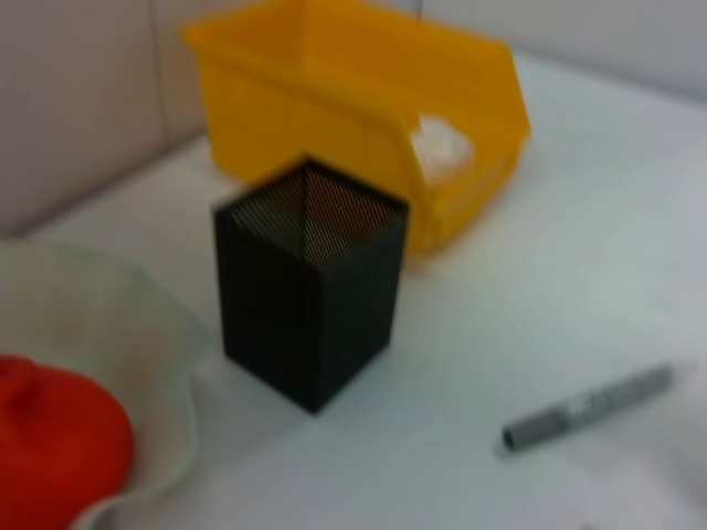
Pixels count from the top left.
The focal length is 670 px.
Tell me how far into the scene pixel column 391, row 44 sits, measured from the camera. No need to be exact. Roughly 0.52m from the viewpoint.
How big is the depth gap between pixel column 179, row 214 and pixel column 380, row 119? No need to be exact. That's about 0.10m.
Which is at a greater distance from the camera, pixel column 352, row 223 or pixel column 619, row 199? My answer is pixel column 619, row 199.
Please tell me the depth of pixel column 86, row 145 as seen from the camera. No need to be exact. That's 0.50m.
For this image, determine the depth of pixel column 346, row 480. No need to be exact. 0.34m from the camera.
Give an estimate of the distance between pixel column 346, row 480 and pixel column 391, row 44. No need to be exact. Estimated: 0.33m.
